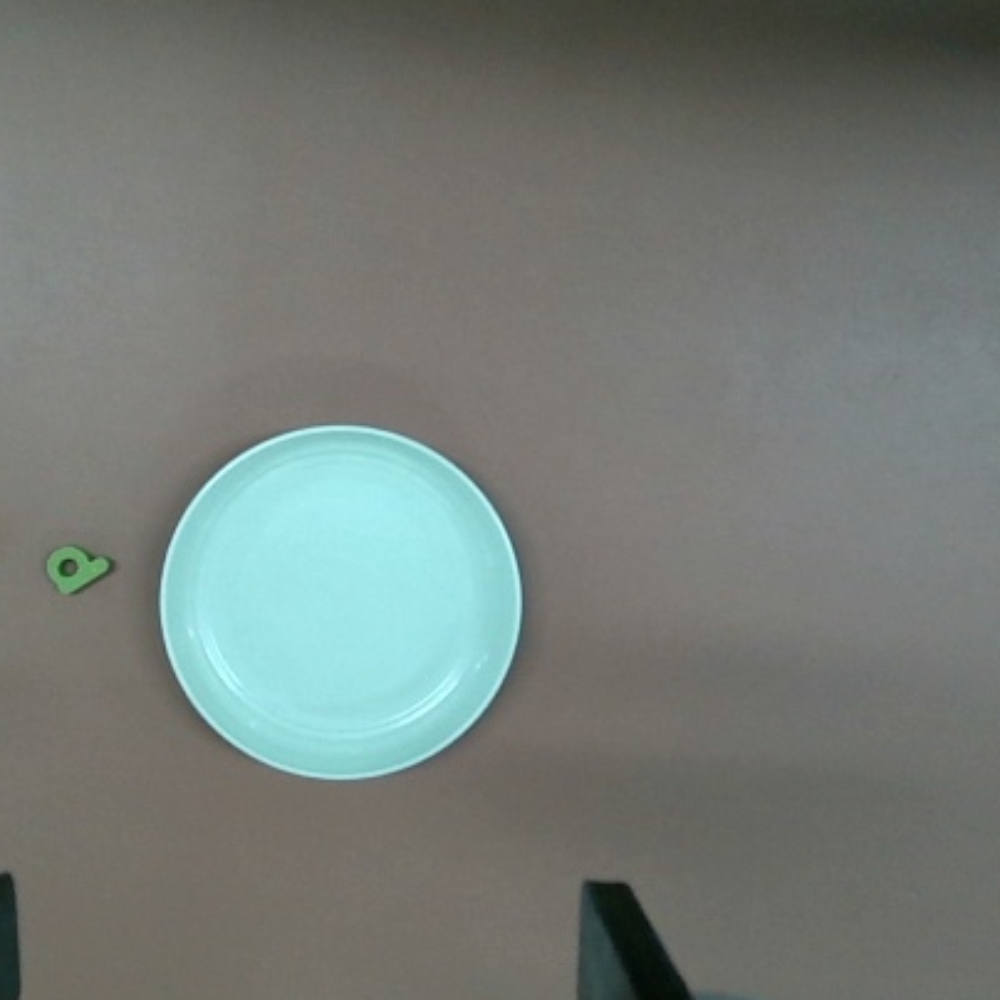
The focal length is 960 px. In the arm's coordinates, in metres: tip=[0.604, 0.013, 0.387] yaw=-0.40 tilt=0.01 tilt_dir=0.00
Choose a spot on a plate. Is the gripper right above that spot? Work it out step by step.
Plate: pixel (340, 580)
Spot straight below the gripper: (338, 582)
Gap right in the picture ≈ 0.001 m
Gap up in the picture ≈ 0.000 m
Picture right, in the arm's axes = (cos(yaw), sin(yaw)) = (cos(-0.40), sin(-0.40)) = (0.921, -0.389)
Picture up, in the arm's axes = (-sin(yaw), cos(yaw)) = (0.389, 0.921)
Move = gap right × picture right + gap up × picture up = 0.001 × (0.921, -0.389) + 0.000 × (0.389, 0.921) = (0.001, 0.000) m
New position = tip + move = (0.604, 0.013) + (0.001, 0.000) = (0.605, 0.013) m
Length of the move = √(0.001² + 0.000²) = 0.001 m
Lined up (within 0.02 m)? 0.001 < 0.02, so yes
